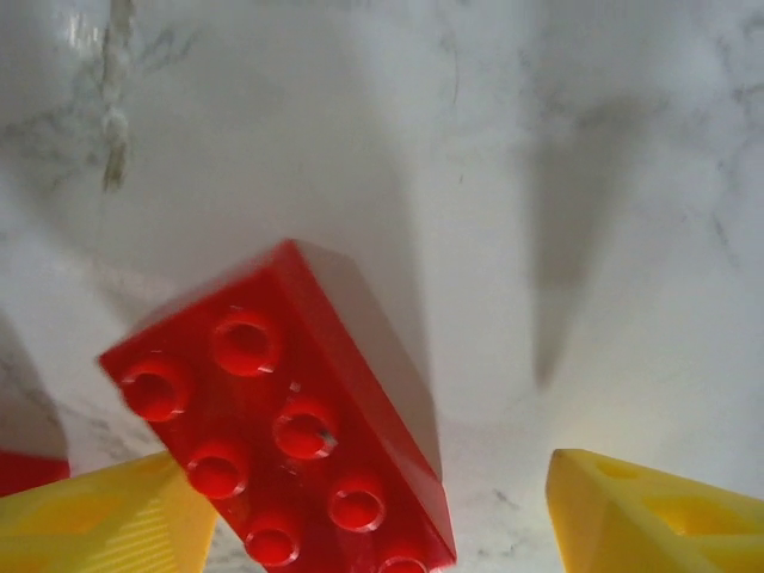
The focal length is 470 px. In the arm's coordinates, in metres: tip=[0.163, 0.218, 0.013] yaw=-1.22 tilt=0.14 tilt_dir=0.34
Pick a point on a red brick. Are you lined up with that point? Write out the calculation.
Red brick: pixel (287, 442)
Going straight down, the gripper lands at: (384, 471)
Offset right in the picture ≈ -0.015 m
Offset up in the picture ≈ 0.018 m
Picture right, in the arm's axes = (cos(yaw), sin(yaw)) = (cos(-1.22), sin(-1.22)) = (0.344, -0.939)
Picture up, in the arm's axes = (-sin(yaw), cos(yaw)) = (0.939, 0.344)
Move = offset right · picture right + offset up · picture up = -0.015 · (0.344, -0.939) + 0.018 · (0.939, 0.344) = (0.012, 0.020) m
New position = tip + move = (0.163, 0.218) + (0.012, 0.020) = (0.175, 0.238) m
Length of the move = √(0.012² + 0.020²) = 0.023 m
Lined up (within 0.02 m)? 0.023 ≥ 0.02, so no
